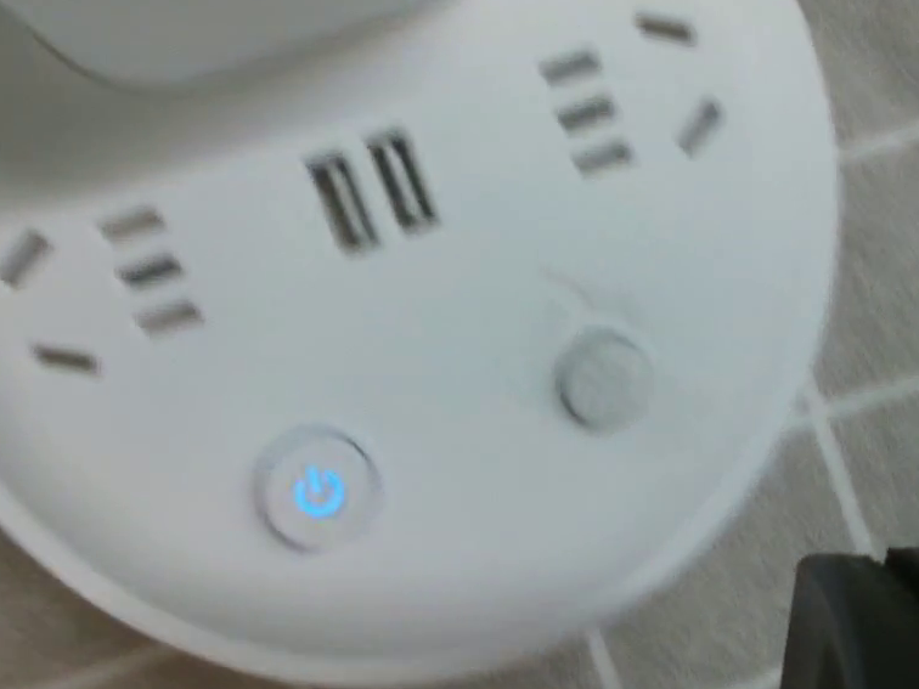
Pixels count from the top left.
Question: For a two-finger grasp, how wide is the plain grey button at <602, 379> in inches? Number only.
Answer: 0.6

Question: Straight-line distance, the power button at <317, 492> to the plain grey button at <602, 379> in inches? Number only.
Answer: 1.7

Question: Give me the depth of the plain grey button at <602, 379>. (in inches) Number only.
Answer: 6.2

